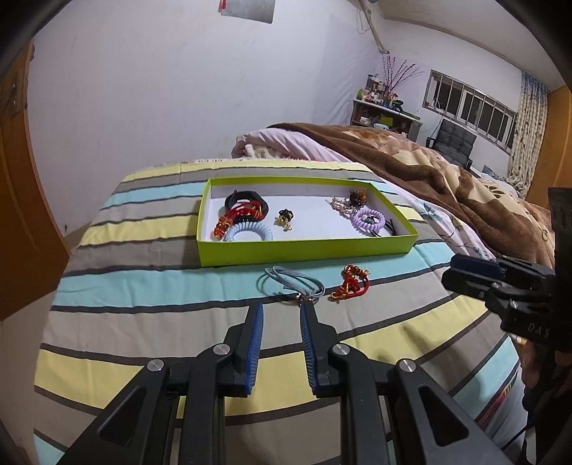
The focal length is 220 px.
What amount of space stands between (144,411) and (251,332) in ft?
0.184

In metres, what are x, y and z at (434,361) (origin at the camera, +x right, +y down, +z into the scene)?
(0.151, 0.112, 0.161)

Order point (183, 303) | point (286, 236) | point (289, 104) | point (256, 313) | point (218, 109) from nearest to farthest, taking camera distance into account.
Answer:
point (256, 313) → point (183, 303) → point (286, 236) → point (218, 109) → point (289, 104)

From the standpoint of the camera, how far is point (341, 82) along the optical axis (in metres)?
1.656

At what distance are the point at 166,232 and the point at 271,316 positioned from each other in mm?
174

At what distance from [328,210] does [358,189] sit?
0.088m

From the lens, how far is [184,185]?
0.349 metres

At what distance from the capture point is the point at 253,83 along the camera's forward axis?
3.736ft

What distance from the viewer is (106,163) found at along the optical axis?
0.815 meters

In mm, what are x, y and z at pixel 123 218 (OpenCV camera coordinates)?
(-241, -47, 264)

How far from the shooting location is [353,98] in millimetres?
1930

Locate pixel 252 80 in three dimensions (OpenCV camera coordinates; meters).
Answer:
(-0.206, -1.114, 1.119)

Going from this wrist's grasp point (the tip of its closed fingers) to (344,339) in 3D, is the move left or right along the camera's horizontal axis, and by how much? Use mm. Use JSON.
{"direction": "right", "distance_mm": 54}

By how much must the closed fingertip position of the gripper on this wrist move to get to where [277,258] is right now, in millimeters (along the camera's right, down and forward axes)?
(-6, -25, 102)

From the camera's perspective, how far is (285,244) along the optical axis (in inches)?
8.61

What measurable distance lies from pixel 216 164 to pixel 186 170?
0.208 feet

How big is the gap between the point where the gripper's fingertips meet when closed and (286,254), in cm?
10.5

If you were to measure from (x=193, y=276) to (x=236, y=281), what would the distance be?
1.80 inches

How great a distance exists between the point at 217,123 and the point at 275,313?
135.7 centimetres

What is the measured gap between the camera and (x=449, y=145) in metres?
1.664

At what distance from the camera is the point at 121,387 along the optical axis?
11.3cm

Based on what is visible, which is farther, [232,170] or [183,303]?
[232,170]

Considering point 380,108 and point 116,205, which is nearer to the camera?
point 116,205

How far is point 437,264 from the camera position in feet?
0.879

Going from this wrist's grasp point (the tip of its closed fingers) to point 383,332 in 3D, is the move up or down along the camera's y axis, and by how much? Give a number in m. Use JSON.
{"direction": "down", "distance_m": 0.045}

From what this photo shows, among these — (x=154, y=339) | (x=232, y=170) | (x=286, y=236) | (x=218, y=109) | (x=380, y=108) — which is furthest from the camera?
(x=380, y=108)

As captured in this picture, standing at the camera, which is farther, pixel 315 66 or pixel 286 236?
pixel 315 66
